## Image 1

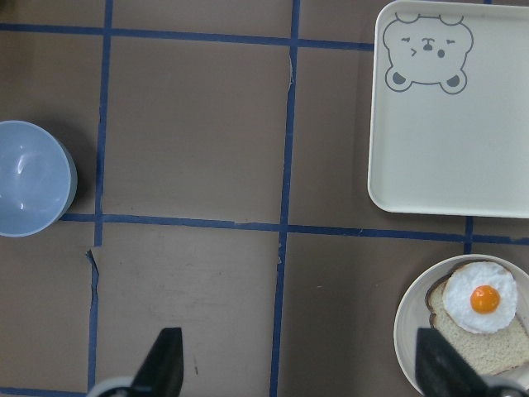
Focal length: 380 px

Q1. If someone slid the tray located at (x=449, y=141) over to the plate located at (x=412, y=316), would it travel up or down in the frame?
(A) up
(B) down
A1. B

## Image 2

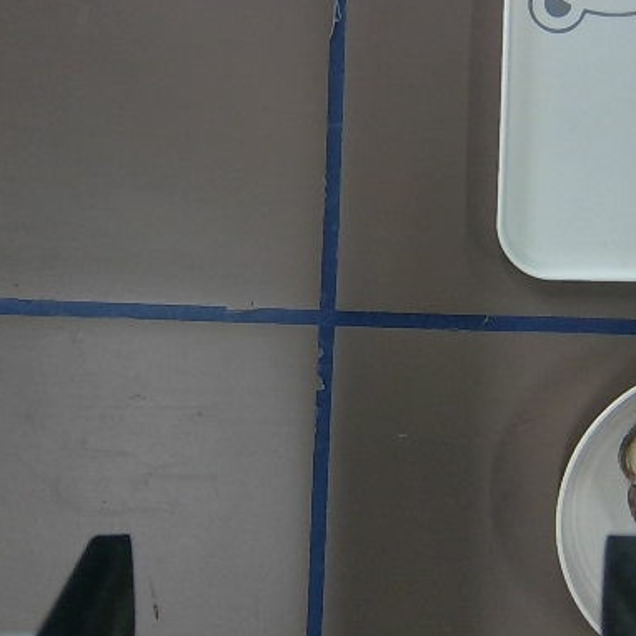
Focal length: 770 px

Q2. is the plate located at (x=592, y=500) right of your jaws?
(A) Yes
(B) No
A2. A

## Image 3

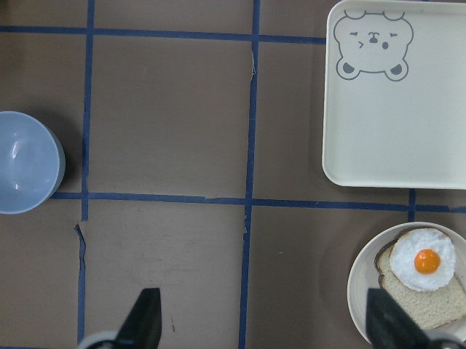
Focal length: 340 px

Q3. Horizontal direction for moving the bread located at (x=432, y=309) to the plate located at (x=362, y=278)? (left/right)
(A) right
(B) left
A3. B

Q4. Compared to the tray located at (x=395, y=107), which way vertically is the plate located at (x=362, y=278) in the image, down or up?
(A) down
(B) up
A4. A

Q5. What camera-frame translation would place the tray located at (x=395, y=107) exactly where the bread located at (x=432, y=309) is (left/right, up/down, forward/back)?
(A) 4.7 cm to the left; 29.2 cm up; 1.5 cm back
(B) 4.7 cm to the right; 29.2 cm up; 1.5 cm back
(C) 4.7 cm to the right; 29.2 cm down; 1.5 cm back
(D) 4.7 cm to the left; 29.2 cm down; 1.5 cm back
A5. C

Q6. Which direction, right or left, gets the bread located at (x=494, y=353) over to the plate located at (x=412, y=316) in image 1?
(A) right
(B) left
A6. B

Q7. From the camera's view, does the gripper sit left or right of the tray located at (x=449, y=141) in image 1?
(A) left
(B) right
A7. A

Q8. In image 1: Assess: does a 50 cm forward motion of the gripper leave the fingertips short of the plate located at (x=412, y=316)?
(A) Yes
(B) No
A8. B

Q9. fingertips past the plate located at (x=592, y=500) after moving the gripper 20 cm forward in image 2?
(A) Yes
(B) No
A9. B

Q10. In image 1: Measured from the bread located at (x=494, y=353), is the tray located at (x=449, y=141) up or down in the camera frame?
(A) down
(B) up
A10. B

